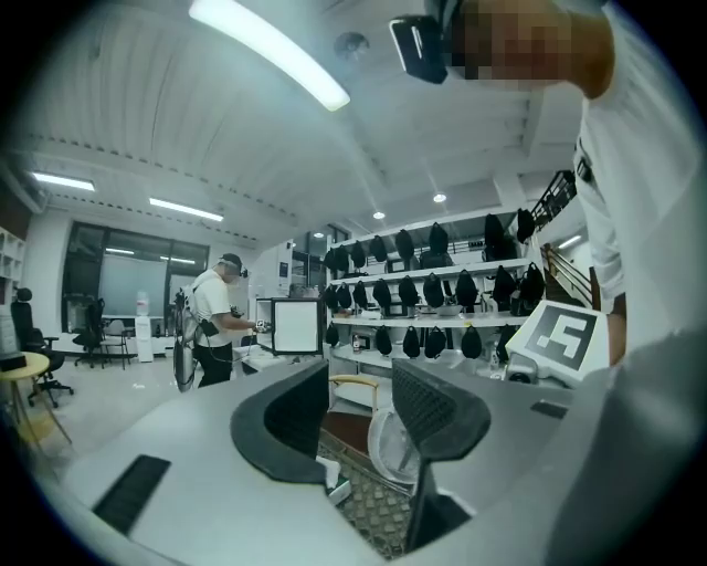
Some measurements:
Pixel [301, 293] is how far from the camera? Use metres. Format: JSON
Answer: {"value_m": 4.943}
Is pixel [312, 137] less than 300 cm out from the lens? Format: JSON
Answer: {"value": true}
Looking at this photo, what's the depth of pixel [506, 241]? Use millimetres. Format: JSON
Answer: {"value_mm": 995}
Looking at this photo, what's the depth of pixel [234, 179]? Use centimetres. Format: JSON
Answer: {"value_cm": 181.3}
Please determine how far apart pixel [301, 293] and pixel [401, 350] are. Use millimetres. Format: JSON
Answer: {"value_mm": 3990}
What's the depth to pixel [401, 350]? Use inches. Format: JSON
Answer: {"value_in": 63.5}
